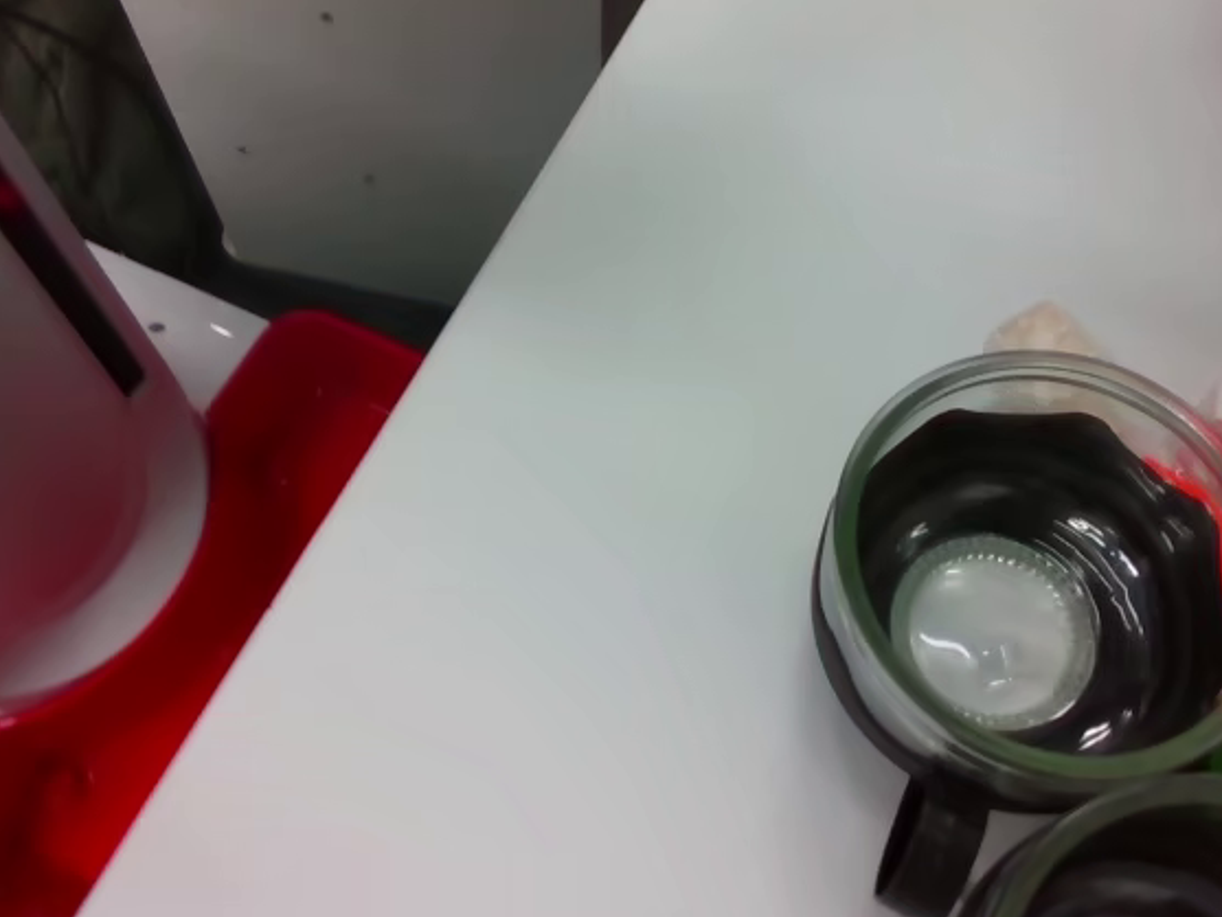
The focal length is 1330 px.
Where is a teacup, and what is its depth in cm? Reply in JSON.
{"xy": [1045, 595], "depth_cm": 25.9}
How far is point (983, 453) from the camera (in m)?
0.26
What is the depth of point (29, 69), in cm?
94.8
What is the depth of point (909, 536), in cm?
26.1
